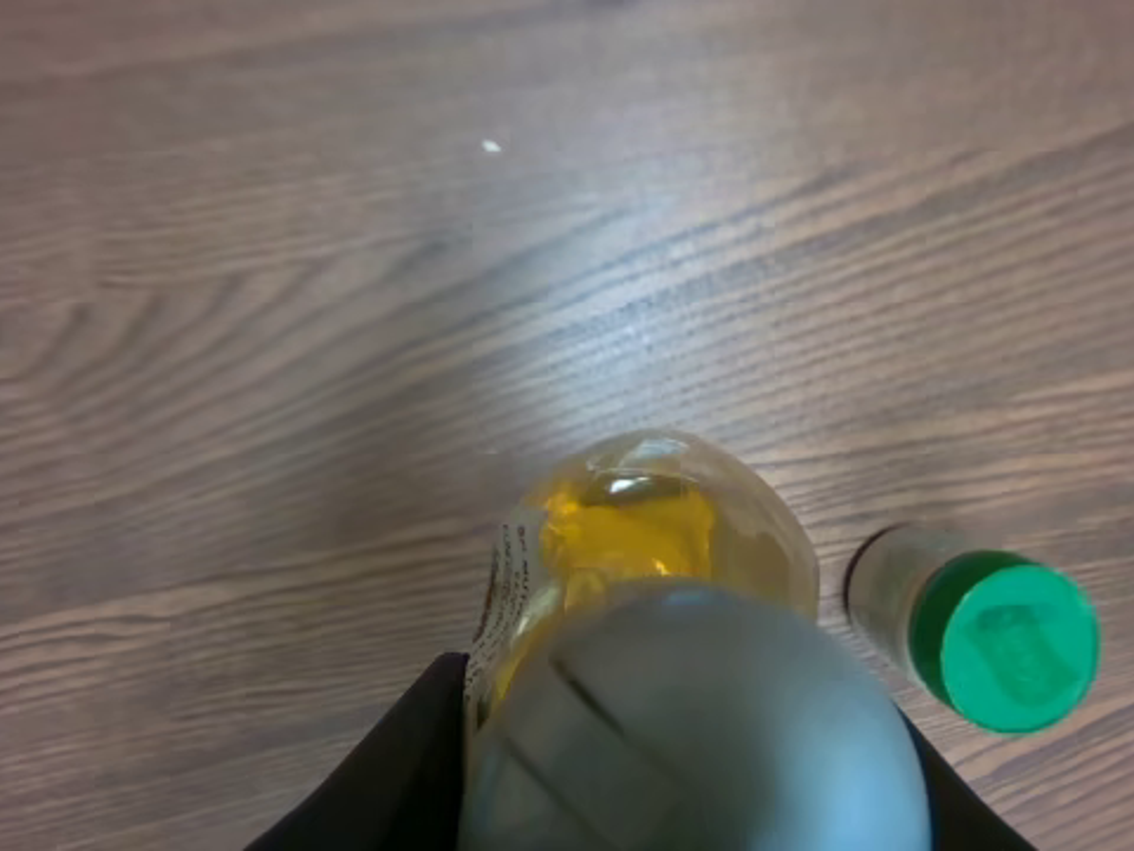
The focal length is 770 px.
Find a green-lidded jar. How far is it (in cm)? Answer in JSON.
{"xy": [972, 615], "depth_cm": 28.3}
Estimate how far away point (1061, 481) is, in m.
0.38
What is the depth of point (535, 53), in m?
0.33
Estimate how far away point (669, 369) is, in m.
0.34
